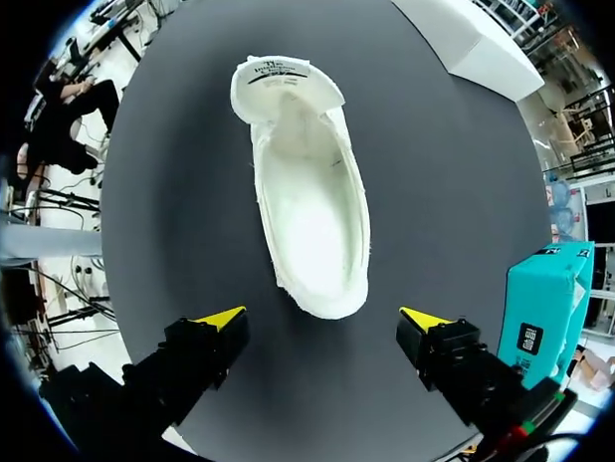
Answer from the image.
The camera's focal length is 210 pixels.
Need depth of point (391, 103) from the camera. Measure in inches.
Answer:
9.8 inches or so.
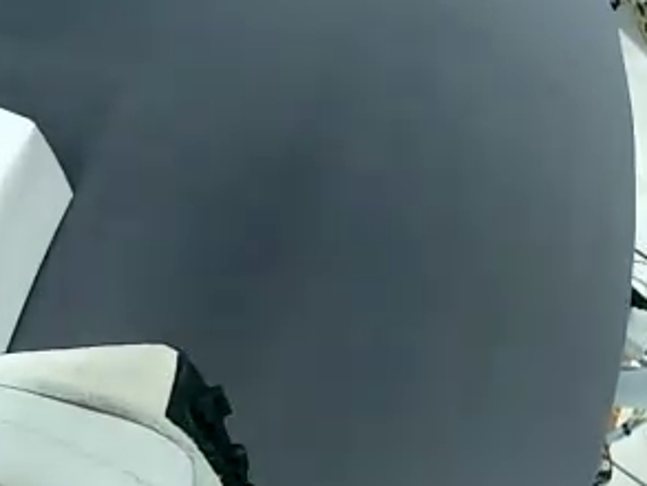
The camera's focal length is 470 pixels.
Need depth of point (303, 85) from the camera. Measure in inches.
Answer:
18.8 inches or so.
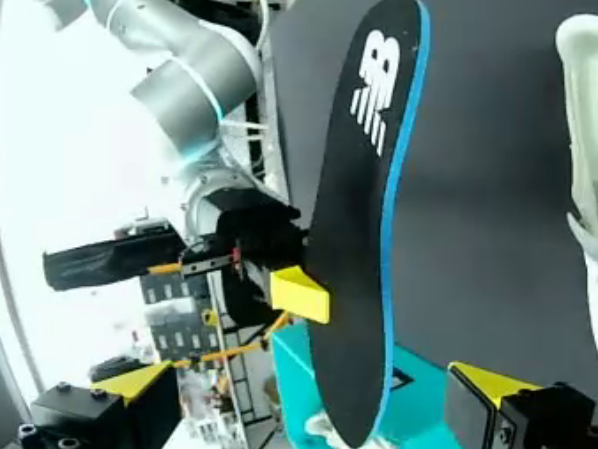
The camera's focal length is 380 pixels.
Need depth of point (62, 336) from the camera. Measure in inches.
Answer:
105.4 inches or so.
